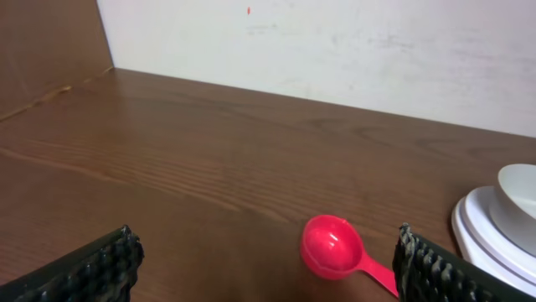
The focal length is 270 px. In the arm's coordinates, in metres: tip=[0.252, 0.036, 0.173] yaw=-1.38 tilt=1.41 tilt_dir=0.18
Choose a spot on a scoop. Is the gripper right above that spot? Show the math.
Scoop: pixel (332, 250)
Going straight down, the gripper lands: below the picture
Error right in the picture ≈ 0.081 m
Error up in the picture ≈ 0.125 m
Picture right, in the arm's axes = (cos(yaw), sin(yaw)) = (cos(-1.38), sin(-1.38)) = (0.190, -0.982)
Picture up, in the arm's axes = (-sin(yaw), cos(yaw)) = (0.982, 0.190)
Move = error right × picture right + error up × picture up = 0.081 × (0.190, -0.982) + 0.125 × (0.982, 0.190) = (0.138, -0.056) m
Target = tip + move = (0.252, 0.036) + (0.138, -0.056) = (0.390, -0.020) m
Length of the move = √(0.138² + (-0.056)²) = 0.149 m
Lined up (within 0.02 m)? 0.149 ≥ 0.02, so no
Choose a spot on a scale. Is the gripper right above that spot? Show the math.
Scale: pixel (490, 251)
Going straight down, the gripper lands: below the picture
Error right in the picture ≈ 0.245 m
Error up in the picture ≈ 0.114 m
Picture right, in the arm's axes = (cos(yaw), sin(yaw)) = (cos(-1.38), sin(-1.38)) = (0.190, -0.982)
Picture up, in the arm's axes = (-sin(yaw), cos(yaw)) = (0.982, 0.190)
Move = error right × picture right + error up × picture up = 0.245 × (0.190, -0.982) + 0.114 × (0.982, 0.190) = (0.158, -0.219) m
Target = tip + move = (0.252, 0.036) + (0.158, -0.219) = (0.410, -0.183) m
Length of the move = √(0.158² + (-0.219)²) = 0.270 m
Lined up (within 0.02 m)? 0.270 ≥ 0.02, so no
